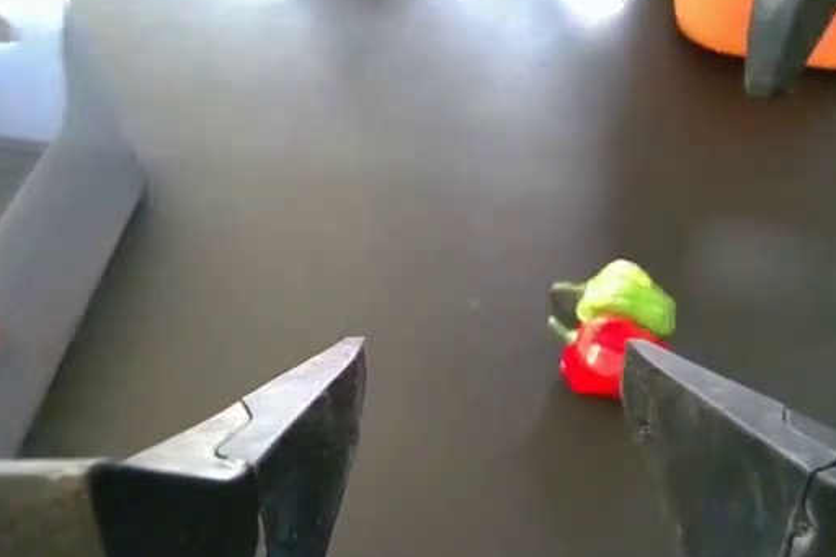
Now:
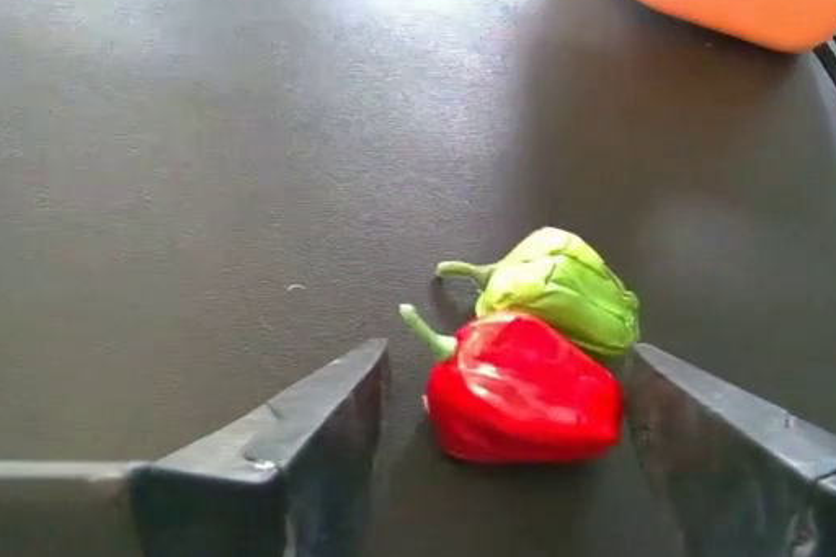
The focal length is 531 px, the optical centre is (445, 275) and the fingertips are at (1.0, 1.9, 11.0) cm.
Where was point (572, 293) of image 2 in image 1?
[631, 302]
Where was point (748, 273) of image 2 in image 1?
[776, 278]
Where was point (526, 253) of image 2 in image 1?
[603, 279]
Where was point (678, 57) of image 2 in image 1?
[733, 91]
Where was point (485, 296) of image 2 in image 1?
[581, 305]
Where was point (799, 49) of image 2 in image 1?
out of view
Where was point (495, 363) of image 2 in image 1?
[600, 344]
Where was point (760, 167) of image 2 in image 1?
[799, 187]
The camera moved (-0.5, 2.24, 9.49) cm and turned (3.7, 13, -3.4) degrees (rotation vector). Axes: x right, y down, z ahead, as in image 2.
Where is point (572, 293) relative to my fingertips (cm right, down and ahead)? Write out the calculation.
Same point in image 1: (631, 302)
Lens distortion: small
Without the rotation = (631, 302) rotated by (-3.7, -13, 3.4) degrees = (502, 341)
Shift in x = 502 − 572 = -70 px
Pixels from centre = 502 − 445 = 57 px
Depth = (focal length × move right − pixels from centre × move ahead) / shift = (531 × (-0.5) − 57 × 9.49) / (-70) = (-265.5 − 540.93) / (-70) = -806.43 / (-70) = 11.5 cm
Right of the camera = (x − centre x) × depth / focal length = (572 − 445) × 11.5 / 531 = 2.8 cm
Down from the camera = (y − centre y) × depth / focal length = (293 − 275) × 11.5 / 531 = 0.4 cm
From the fingertips = (right, down, depth) − fingertips = (2.8, 0.4, 11.5) − (1.0, 1.9, 11.0) = (1.8, -1.5, 0.5) cm
Would the fingertips close on that exact spot? maybe
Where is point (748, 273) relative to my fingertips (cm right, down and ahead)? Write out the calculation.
Same point in image 1: (776, 278)
Lens distortion: small
Without the rotation = (776, 278) rotated by (-3.7, -13, 3.4) degrees = (626, 325)
Shift in x = 626 − 748 = -122 px
Pixels from centre = 626 − 445 = 181 px
Depth = (focal length × move right − pixels from centre × move ahead) / shift = (531 × (-0.5) − 181 × 9.49) / (-122) = (-265.5 − 1717.69) / (-122) = -1983.19 / (-122) = 16.3 cm
Right of the camera = (x − centre x) × depth / focal length = (748 − 445) × 16.3 / 531 = 9.3 cm
Down from the camera = (y − centre y) × depth / focal length = (273 − 275) × 16.3 / 531 = -0.1 cm
From the fingertips = (right, down, depth) − fingertips = (9.3, -0.1, 16.3) − (1.0, 1.9, 11.0) = (8.3, -2.0, 5.3) cm
Would the fingertips close on that exact spot? no
